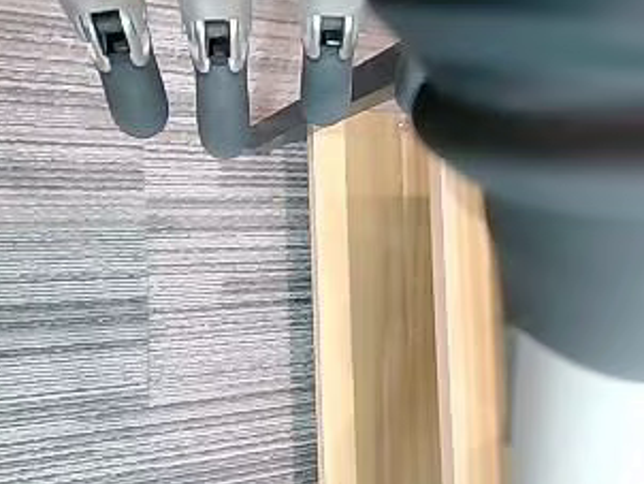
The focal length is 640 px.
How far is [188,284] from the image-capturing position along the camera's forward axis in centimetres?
57.5

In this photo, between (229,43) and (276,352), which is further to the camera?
(276,352)

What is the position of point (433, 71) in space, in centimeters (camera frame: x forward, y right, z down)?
(6.3, 1.1, -1.7)

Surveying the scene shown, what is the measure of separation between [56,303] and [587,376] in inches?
20.32

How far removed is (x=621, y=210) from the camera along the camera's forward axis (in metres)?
0.061

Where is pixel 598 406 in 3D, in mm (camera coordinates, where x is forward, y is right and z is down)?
(73, 29, 17)

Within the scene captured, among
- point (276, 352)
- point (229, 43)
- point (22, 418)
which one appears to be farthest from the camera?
point (276, 352)

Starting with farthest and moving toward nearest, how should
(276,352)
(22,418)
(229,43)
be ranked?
(276,352), (22,418), (229,43)

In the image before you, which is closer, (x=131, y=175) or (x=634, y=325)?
(x=634, y=325)

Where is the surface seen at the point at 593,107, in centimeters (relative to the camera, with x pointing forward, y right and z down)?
(5.7, 2.3, -1.2)

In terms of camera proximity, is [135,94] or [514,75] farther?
[135,94]

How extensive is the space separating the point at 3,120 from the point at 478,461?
0.433m

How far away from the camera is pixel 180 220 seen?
1.876 feet

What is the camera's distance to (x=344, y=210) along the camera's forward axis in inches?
21.12

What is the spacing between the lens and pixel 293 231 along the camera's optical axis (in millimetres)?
625

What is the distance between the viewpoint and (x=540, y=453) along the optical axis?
7.9cm

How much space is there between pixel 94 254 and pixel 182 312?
94mm

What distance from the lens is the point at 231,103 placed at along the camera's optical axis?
0.554 ft

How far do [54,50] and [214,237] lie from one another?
0.213 meters

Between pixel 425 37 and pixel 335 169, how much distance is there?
1.562 ft

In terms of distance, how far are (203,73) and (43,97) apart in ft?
1.379

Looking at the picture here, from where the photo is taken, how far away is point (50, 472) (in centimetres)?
51.9

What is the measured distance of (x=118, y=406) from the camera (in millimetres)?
546
